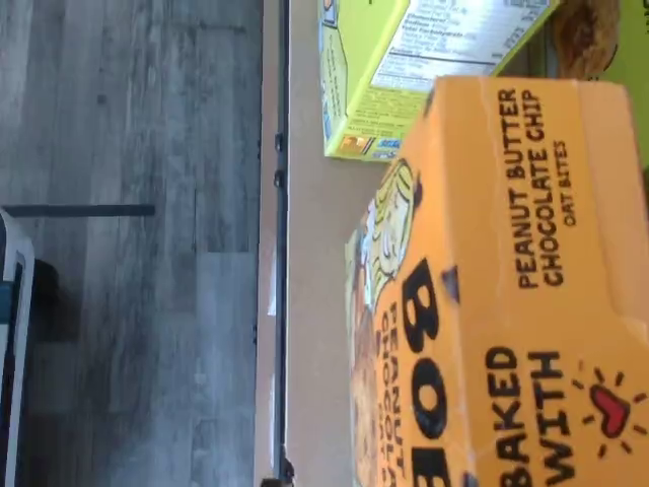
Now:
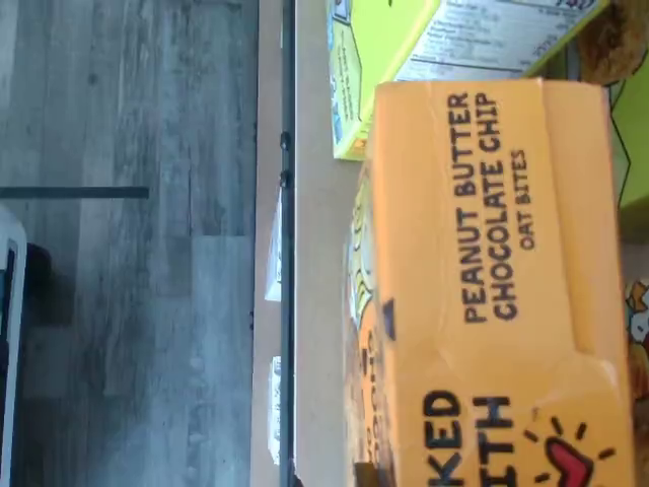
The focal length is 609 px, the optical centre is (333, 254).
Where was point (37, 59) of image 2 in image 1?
[47, 82]
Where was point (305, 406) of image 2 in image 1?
[296, 393]
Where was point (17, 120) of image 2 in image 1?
[27, 140]
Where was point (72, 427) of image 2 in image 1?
[77, 443]
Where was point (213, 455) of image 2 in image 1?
[216, 470]
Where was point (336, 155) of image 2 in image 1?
[326, 153]
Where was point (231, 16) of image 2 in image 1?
[236, 40]
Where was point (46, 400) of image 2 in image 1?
[51, 415]
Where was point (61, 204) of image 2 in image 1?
[69, 222]
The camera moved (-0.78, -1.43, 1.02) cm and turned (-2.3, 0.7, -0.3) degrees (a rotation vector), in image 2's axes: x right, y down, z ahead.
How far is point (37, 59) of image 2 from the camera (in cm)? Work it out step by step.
In image 1: (47, 82)
Lens distortion: small
With the camera's turn undone = (47, 82) rotated by (2.3, -0.7, 0.3) degrees = (35, 53)
Disparity in y = 53 − 59 = -6 px, too small to triangulate
Depth by eye ≈ 101.3 cm
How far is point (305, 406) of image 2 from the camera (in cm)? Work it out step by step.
In image 1: (296, 393)
Lens distortion: small
With the camera's turn undone = (296, 393) rotated by (2.3, -0.7, 0.3) degrees = (288, 367)
Disparity in y = 367 − 406 = -39 px
Pixels from centre = 367 − 254 = 113 px
Depth = (focal length × move down − pixels from centre × move ahead) ÷ disparity = (609 × (-1.43) − 113 × 1.02) ÷ (-39) = (-870.87 − 115.26) ÷ (-39) = -986.13 ÷ (-39) = 25.3 cm
